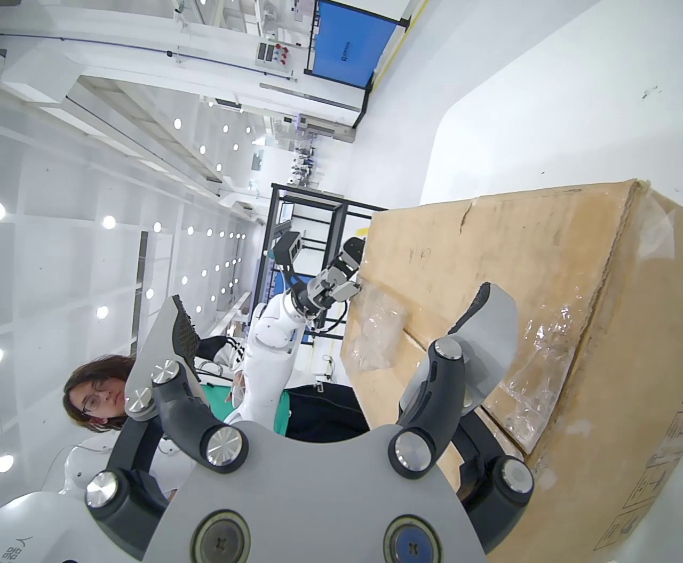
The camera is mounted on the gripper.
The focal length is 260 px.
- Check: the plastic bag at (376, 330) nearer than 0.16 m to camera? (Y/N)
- N
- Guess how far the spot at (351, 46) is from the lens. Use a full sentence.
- From the viewpoint of this photo, the spot at (351, 46) is 3.00 m away.
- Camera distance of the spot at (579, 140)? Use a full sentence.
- The camera sees the spot at (579, 140) at a depth of 0.24 m.
